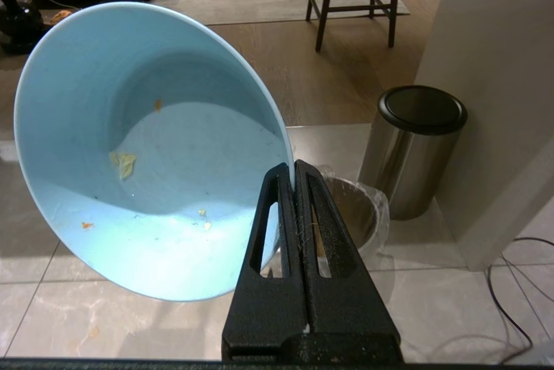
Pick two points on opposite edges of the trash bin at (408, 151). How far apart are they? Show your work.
Physical size ≈ 20.0 cm
Opposite edges: (370, 134), (444, 167)
Apparent size = √((444 - 370)² + (167 - 134)²) = 81 px
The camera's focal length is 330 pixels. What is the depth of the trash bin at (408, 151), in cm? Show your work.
Depth = focal length · physical size / apparent size = 330 · 20.0 / 81 = 81.5 cm
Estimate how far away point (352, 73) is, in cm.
158.7
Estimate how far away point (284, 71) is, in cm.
162.4
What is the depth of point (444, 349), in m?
0.717
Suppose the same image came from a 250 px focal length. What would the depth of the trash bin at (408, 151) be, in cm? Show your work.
Depth = focal length · physical size / apparent size = 250 · 20.0 / 81 = 61.7 cm
